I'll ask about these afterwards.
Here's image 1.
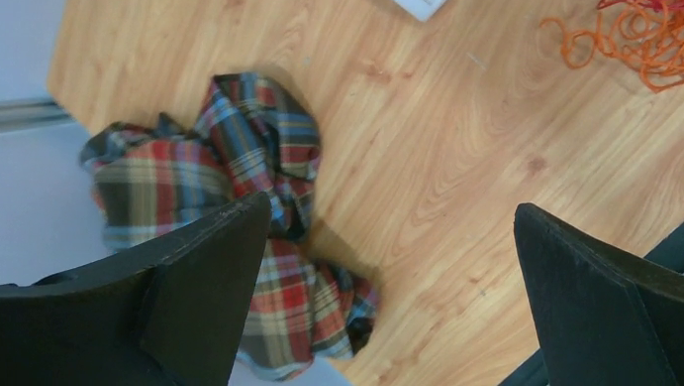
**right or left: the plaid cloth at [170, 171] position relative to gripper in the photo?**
Left.

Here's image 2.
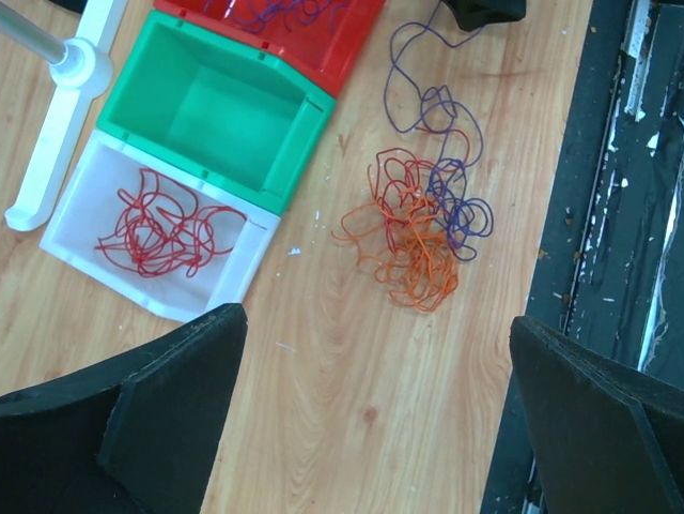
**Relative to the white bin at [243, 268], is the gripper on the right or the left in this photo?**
Right.

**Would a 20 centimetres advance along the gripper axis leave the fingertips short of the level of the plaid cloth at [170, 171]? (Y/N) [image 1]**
N.

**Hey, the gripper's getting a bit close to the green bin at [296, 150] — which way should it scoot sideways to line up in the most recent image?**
Left.

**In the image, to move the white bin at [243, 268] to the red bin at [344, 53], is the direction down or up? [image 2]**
Up.

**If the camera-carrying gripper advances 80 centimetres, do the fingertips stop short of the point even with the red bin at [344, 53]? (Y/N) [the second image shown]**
N.

